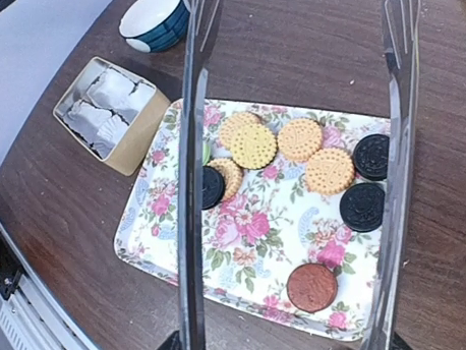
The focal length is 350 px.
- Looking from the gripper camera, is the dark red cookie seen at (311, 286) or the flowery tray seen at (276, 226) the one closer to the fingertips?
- The dark red cookie.
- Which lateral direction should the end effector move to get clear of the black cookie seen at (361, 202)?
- Left.
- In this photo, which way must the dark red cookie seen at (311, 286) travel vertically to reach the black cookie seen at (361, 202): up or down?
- Up.
